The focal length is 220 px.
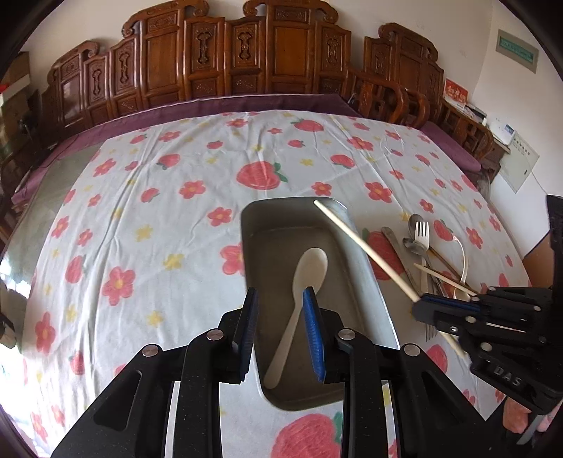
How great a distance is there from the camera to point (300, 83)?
969mm

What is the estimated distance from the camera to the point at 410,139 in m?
0.538

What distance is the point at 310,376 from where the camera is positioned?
0.180 m

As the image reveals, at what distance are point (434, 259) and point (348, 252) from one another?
161 mm

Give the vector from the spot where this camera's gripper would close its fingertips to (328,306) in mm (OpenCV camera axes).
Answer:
(52, 38, 95)

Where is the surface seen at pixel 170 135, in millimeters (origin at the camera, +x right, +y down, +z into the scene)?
(-270, -253, 434)

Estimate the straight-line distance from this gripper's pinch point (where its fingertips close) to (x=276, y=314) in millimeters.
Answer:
97

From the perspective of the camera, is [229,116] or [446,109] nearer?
[229,116]

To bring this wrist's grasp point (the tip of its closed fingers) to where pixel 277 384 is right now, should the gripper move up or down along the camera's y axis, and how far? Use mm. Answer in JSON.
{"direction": "down", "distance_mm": 103}

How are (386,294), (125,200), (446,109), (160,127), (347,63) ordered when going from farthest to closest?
1. (446,109)
2. (347,63)
3. (160,127)
4. (125,200)
5. (386,294)

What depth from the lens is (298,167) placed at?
37.4 cm

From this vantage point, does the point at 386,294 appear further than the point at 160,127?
No

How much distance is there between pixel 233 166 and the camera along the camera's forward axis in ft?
1.189

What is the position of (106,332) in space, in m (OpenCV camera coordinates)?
(-0.208, 0.110, 0.177)

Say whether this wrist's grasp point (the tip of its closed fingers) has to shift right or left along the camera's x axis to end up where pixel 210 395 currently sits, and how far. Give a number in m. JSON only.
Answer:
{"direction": "left", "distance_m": 0.021}

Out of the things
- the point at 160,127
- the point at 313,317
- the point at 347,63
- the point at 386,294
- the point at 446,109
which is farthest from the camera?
the point at 446,109

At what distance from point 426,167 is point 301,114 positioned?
14.56 inches

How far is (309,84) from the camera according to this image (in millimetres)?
977

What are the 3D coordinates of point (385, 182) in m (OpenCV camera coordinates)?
(0.201, -0.111, 0.373)

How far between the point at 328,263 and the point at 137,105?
4.367 ft

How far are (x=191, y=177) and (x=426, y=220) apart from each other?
0.423m

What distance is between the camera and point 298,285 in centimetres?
22.6

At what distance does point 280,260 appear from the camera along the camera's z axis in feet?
0.838

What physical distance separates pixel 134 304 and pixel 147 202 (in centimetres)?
17.3

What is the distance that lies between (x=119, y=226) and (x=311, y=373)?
13.08 inches

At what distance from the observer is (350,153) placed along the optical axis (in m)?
0.424
